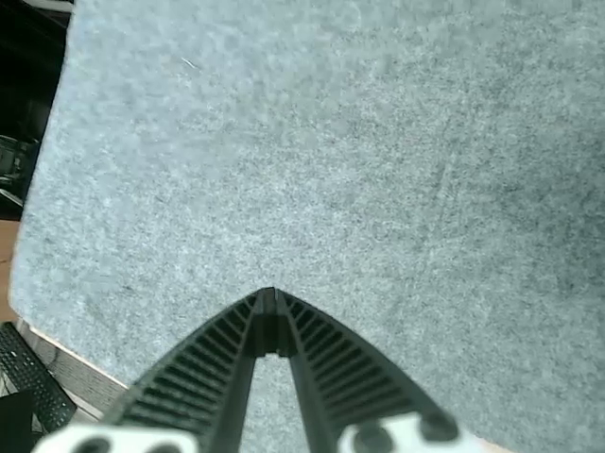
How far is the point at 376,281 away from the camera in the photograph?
297 mm

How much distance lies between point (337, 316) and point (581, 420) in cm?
15.7

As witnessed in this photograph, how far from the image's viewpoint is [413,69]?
0.297 meters

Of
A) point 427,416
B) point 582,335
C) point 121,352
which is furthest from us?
point 121,352

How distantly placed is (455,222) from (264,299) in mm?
190

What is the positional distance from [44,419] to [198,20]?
1.351 m

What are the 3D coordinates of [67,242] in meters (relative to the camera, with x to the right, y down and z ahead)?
(-0.217, 0.014, 0.400)

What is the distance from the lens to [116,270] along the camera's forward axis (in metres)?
0.377

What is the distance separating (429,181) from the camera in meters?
0.289

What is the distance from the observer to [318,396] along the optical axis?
8.7cm

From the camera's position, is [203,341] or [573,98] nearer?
[203,341]

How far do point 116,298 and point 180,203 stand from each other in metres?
0.103

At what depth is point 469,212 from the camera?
0.279 metres

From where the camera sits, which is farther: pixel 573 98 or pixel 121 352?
pixel 121 352

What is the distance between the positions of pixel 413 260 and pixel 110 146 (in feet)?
0.942

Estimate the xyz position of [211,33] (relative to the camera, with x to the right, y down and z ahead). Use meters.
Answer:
(-0.075, -0.163, 0.359)

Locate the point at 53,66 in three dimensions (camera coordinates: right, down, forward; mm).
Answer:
(-688, -448, 1189)

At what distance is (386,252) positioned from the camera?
0.971 ft

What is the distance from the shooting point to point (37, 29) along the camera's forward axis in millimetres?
1096

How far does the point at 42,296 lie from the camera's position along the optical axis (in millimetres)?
406

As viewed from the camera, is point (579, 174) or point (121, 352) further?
point (121, 352)

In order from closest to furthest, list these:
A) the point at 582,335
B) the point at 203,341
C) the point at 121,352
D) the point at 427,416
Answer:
the point at 427,416
the point at 203,341
the point at 582,335
the point at 121,352

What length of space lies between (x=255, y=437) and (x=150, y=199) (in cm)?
21.1
